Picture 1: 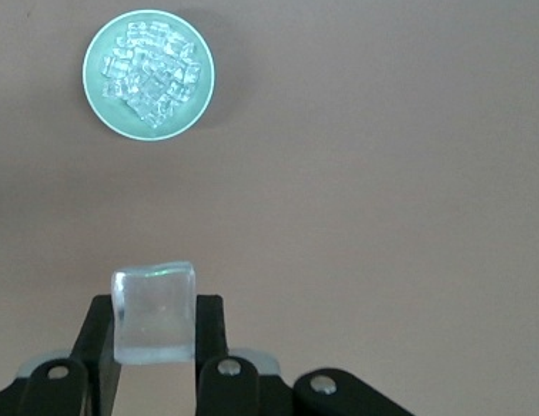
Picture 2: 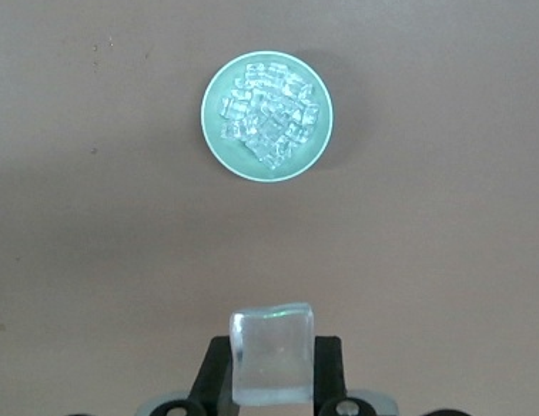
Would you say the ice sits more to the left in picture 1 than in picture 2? Yes
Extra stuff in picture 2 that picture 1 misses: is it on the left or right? Left
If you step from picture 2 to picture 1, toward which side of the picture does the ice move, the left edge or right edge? Left edge
